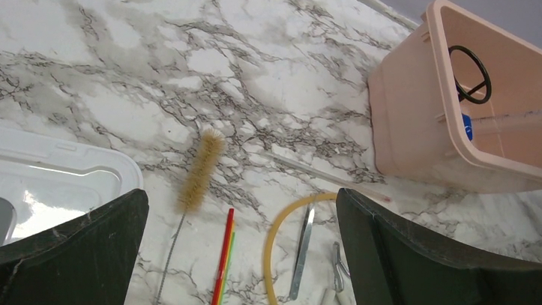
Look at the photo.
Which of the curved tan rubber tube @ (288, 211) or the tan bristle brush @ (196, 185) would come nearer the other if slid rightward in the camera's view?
the tan bristle brush
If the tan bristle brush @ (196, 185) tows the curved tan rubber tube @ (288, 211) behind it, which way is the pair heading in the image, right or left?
left
